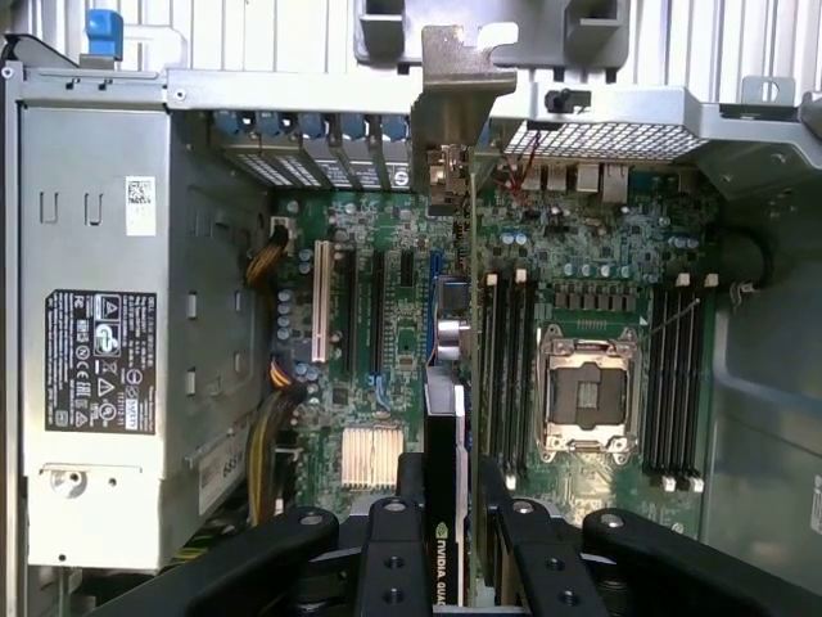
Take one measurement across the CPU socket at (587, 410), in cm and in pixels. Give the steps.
Real span ≈ 8.2 cm
Endpoints: (586, 450), (590, 340)
Apparent span = √((590 − 586)² + (450 − 340)²) = 110 px
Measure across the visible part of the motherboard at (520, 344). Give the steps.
Real span ≈ 32.0 cm
Endpoints: (272, 332), (709, 354)
Apparent span = √((709 − 272)² + (354 − 332)²) = 438 px
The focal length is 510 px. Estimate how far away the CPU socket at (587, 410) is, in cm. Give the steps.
Depth = focal length × real span ÷ apparent span = 510 × 8.2 ÷ 110 = 38.0 cm
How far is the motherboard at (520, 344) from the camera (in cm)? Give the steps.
Depth = focal length × real span ÷ apparent span = 510 × 32.0 ÷ 438 = 37.3 cm
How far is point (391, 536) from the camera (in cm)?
9.8
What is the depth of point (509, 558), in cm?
9.7
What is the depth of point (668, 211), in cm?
36.5
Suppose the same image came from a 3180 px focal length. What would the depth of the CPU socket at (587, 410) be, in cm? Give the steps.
Depth = focal length × real span ÷ apparent span = 3180 × 8.2 ÷ 110 = 237.1 cm
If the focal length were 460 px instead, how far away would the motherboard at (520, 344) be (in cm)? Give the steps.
Depth = focal length × real span ÷ apparent span = 460 × 32.0 ÷ 438 = 33.6 cm
